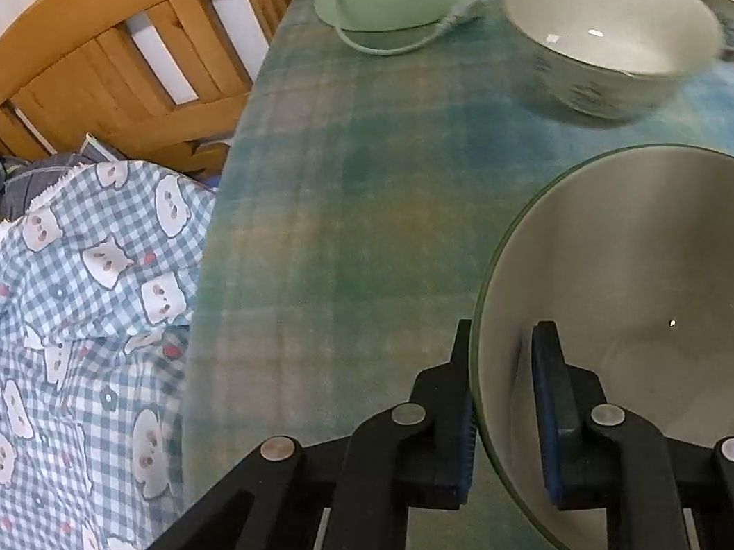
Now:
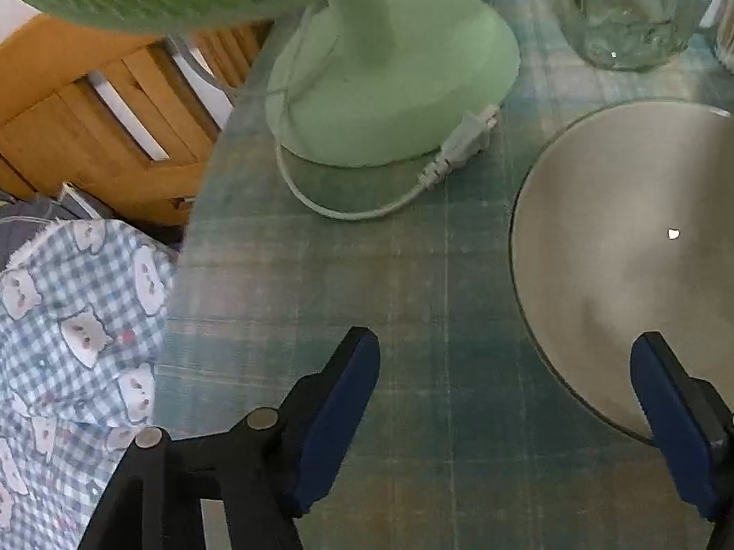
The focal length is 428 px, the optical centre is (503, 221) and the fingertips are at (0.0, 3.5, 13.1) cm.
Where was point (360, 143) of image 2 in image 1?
[392, 14]
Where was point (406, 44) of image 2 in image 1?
out of view
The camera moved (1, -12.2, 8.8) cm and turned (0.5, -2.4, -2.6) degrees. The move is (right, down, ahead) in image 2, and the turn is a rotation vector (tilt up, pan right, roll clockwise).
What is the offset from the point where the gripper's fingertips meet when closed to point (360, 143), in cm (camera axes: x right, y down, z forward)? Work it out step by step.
In image 1: (392, 14)
Lens distortion: too large to triangulate
Depth ≈ 22.0 cm
Right of the camera ≈ -7.8 cm
Down from the camera ≈ -4.2 cm
From the fingertips = (right, down, depth) − fingertips = (-7.8, -4.2, 22.0) − (0.0, 3.5, 13.1) = (-7.8, -7.7, 8.9) cm
Between the fingers? no
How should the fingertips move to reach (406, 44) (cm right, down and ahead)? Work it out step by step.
In image 1: out of view, so can't triangulate
Depth ≈ 24.3 cm
Right of the camera ≈ -6.0 cm
Down from the camera ≈ -10.9 cm
From the fingertips = (right, down, depth) − fingertips = (-6.0, -10.9, 24.3) − (0.0, 3.5, 13.1) = (-6.0, -14.4, 11.2) cm
Between the fingers? no
